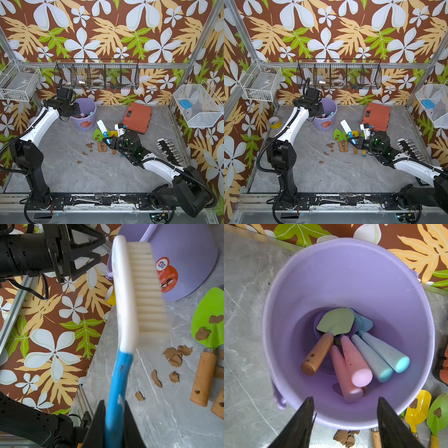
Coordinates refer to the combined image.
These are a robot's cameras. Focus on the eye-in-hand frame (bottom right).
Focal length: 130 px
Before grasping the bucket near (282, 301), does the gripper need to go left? yes
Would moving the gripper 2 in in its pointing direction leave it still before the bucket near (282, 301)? yes
